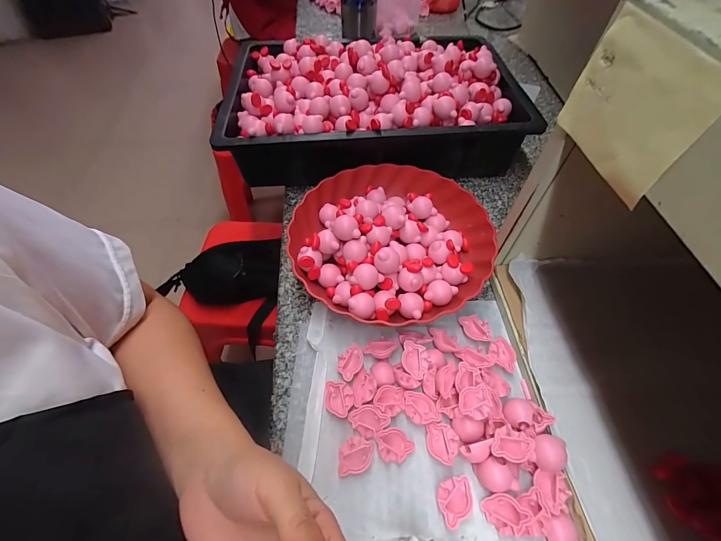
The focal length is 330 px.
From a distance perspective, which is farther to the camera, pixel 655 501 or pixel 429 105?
pixel 429 105

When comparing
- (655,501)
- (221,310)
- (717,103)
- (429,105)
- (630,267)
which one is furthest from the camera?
(221,310)

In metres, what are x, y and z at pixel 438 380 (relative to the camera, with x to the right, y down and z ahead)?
(0.075, 0.106, 0.313)

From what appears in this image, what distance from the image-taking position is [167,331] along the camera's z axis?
0.947 ft

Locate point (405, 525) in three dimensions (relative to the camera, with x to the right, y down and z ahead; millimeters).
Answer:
(37, 209, 268)

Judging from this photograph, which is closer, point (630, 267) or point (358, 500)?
point (358, 500)

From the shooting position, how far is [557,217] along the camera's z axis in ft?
1.080

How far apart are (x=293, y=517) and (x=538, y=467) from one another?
23.9cm

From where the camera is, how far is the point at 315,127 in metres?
0.446

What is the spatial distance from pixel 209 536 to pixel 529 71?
96.3 cm

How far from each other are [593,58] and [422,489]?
35.2 centimetres

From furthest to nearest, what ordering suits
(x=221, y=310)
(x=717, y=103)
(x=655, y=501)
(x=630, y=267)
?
(x=221, y=310) → (x=630, y=267) → (x=655, y=501) → (x=717, y=103)

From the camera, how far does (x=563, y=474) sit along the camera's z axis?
278 mm

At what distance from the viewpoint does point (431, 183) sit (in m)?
0.455

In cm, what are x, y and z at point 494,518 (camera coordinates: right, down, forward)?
(11.0, 20.3, 26.7)

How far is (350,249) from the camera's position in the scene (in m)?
0.370

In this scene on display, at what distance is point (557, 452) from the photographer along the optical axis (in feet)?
0.933

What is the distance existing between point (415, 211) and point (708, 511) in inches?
14.87

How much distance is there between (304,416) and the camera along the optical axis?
1.047ft

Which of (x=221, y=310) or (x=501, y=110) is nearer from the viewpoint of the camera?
(x=501, y=110)

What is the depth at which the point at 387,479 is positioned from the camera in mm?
290

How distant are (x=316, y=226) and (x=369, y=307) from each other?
15.1cm

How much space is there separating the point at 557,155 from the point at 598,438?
249 mm
